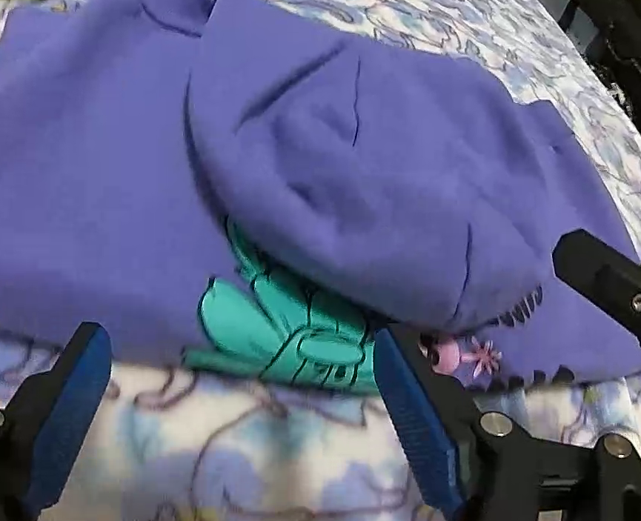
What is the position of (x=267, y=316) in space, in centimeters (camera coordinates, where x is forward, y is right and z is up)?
(17.9, -2.0, -2.2)

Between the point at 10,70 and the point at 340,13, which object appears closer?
the point at 10,70

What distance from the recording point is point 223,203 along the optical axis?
195 mm

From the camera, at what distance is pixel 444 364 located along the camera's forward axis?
216mm

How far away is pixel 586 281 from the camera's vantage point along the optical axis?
5.42 inches

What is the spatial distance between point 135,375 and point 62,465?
0.106 m

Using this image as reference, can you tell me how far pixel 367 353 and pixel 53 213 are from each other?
0.148 m

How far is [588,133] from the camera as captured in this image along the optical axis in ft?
1.762

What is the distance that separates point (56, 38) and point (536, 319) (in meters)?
0.338

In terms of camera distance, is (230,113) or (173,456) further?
(230,113)

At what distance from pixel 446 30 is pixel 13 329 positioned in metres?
0.546

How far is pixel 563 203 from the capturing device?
1.238 ft

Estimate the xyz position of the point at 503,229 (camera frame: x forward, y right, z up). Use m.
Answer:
(0.191, 0.081, 0.012)

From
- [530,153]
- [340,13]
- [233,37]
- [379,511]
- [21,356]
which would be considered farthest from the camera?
[340,13]

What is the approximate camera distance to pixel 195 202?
20.6cm

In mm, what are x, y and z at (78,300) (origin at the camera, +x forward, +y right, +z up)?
(150, -87, -16)

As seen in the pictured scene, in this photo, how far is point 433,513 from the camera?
0.616 feet

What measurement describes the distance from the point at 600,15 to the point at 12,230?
4.321ft

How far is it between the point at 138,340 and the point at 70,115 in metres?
0.131

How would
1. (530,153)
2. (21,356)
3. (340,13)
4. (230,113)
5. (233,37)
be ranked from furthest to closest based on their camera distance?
(340,13), (530,153), (233,37), (230,113), (21,356)

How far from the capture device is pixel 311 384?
20.4 centimetres

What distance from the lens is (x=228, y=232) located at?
204 mm

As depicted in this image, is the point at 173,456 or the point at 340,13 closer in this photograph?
the point at 173,456
